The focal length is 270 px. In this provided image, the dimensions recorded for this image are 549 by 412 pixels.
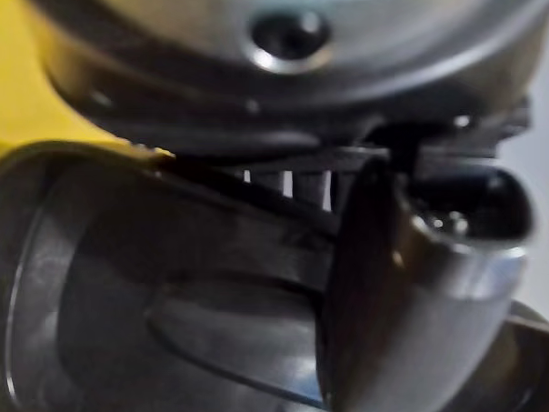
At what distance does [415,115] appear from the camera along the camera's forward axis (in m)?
0.05

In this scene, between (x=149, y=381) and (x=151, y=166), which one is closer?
(x=151, y=166)

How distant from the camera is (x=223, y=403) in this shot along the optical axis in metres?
0.12

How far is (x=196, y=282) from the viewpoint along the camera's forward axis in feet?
0.36

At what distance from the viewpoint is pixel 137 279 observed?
0.384ft

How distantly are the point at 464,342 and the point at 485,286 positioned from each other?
0.051 ft

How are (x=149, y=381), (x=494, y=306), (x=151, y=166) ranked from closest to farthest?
1. (x=494, y=306)
2. (x=151, y=166)
3. (x=149, y=381)

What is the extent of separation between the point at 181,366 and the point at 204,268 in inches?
1.85

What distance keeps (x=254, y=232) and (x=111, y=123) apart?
56 millimetres

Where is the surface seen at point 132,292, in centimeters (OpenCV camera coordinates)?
(-6.1, 3.7, 11.9)

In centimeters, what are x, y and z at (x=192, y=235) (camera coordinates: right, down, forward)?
(-3.2, 1.2, 10.7)

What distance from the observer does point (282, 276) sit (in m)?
0.10

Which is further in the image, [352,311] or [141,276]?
[141,276]

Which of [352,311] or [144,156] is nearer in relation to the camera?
[352,311]

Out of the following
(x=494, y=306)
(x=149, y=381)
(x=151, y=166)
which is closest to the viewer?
(x=494, y=306)

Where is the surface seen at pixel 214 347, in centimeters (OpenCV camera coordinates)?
(-2.4, 5.7, 10.8)

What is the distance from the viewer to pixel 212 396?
11.5 cm

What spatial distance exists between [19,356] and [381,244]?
0.17 m

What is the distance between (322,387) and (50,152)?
0.12m

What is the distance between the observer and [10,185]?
10.9cm

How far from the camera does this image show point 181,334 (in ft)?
0.36

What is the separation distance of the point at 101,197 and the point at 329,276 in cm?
9.6

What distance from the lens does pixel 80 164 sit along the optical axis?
0.11m
